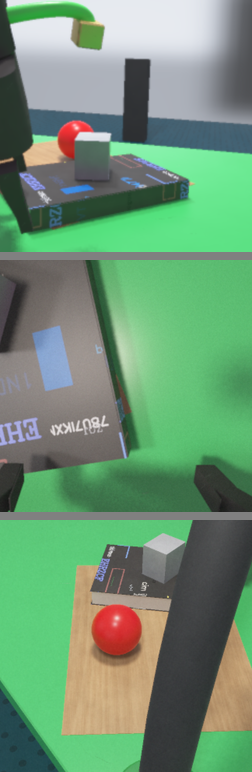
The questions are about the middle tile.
Fingertips: closer than 100mm to the book? (Y/N)
Y

